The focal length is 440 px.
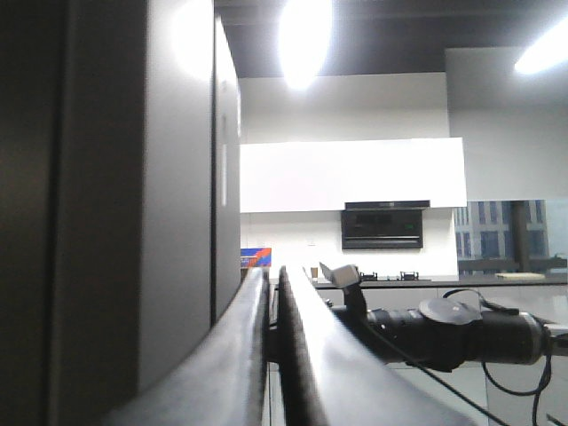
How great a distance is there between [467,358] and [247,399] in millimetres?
509

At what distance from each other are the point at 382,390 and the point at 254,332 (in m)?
0.027

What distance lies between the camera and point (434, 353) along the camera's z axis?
487 millimetres

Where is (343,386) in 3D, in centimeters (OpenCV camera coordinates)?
(1.0, 2.9, 6.7)

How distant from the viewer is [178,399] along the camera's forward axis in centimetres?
6.1

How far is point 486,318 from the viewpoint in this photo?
1.619 ft

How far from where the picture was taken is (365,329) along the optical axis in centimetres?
48.1

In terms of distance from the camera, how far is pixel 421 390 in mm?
67

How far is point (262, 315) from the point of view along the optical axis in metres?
0.092

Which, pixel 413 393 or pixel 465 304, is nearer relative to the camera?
pixel 413 393

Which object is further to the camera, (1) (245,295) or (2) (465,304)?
(2) (465,304)

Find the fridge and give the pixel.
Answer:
(178, 177)

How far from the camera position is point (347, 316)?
19.19 inches

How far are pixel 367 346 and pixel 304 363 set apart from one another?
1.415ft

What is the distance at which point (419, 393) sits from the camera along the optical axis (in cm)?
6.6

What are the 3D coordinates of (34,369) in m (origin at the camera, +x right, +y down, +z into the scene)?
(-0.206, 0.152, 0.378)

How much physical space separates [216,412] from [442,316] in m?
0.484

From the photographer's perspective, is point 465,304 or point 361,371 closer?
point 361,371
